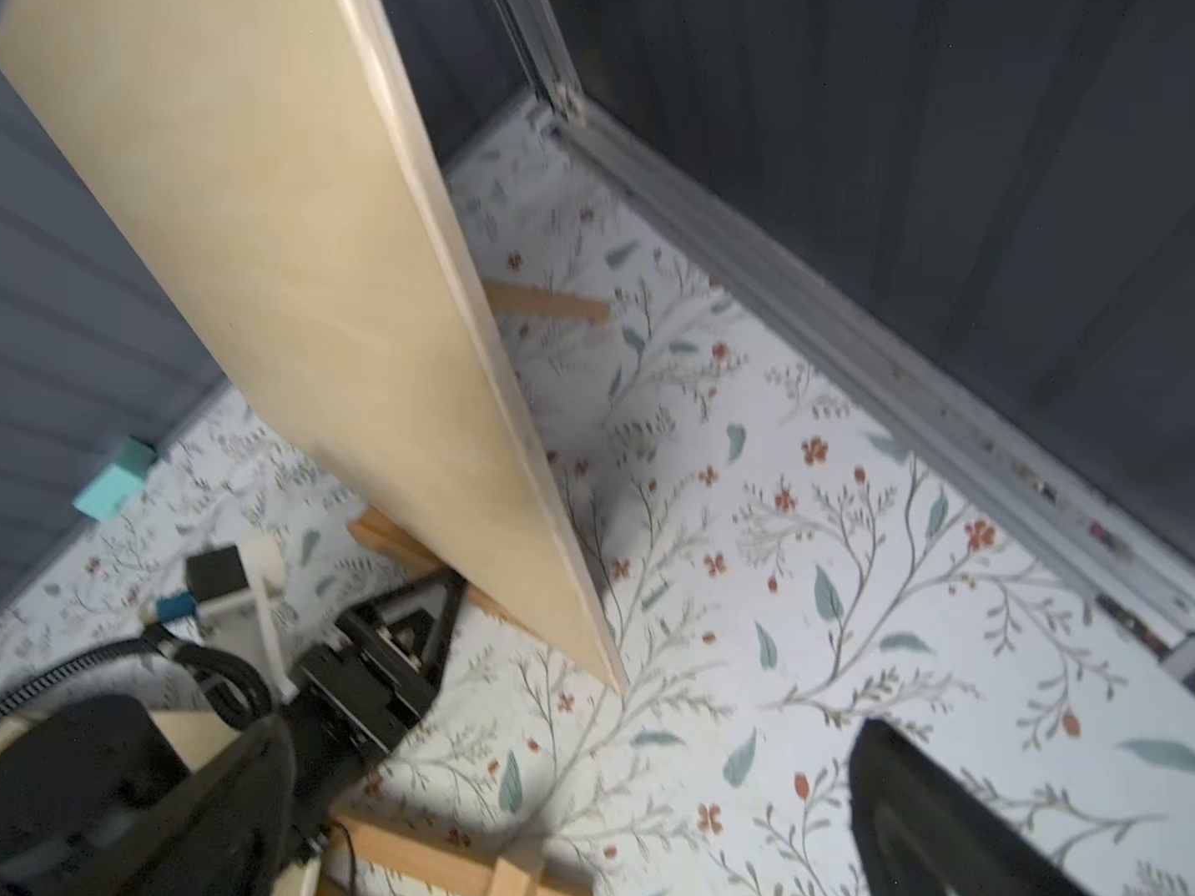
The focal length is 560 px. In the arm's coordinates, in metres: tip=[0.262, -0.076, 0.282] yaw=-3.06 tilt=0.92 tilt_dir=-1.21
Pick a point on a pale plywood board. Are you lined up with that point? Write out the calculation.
Pale plywood board: at (204, 65)
Where the gripper would land, going straight down: (735, 711)
Gap right in the picture ≈ -0.092 m
Gap up in the picture ≈ 0.150 m
Picture right, in the arm's axes = (cos(yaw), sin(yaw)) = (cos(-3.06), sin(-3.06)) = (-0.997, -0.082)
Picture up, in the arm's axes = (-sin(yaw), cos(yaw)) = (0.082, -0.997)
Move = gap right × picture right + gap up × picture up = -0.092 × (-0.997, -0.082) + 0.150 × (0.082, -0.997) = (0.104, -0.142) m
New position = tip + move = (0.262, -0.076) + (0.104, -0.142) = (0.366, -0.218) m
Distance to move = √(0.104² + (-0.142)²) = 0.176 m
Lined up (within 0.02 m)? 0.176 ≥ 0.02, so no
